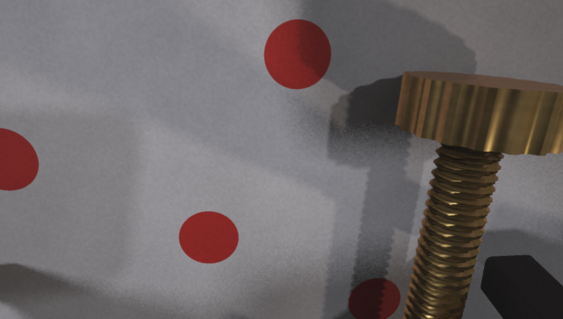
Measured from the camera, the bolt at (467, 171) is 70 mm away.
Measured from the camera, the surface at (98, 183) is 84 mm away.
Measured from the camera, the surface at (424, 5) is 78 mm away.
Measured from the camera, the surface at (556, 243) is 100 mm away.
